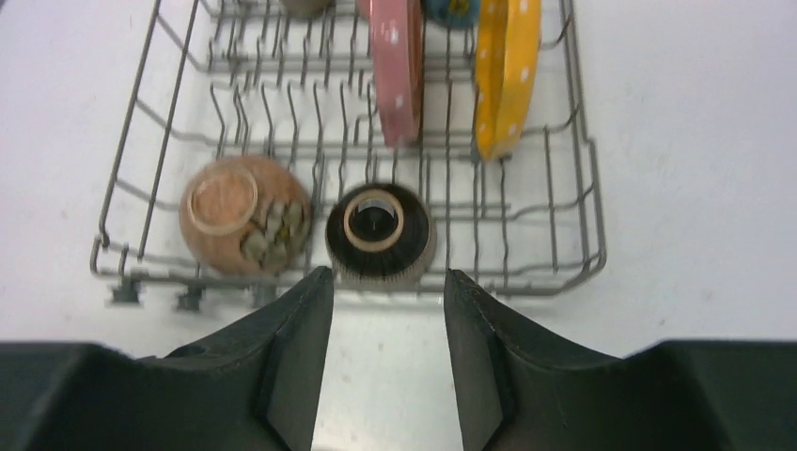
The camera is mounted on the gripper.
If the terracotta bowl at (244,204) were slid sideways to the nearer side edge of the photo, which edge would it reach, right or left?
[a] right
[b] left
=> b
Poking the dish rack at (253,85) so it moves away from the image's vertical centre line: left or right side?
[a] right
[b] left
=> a
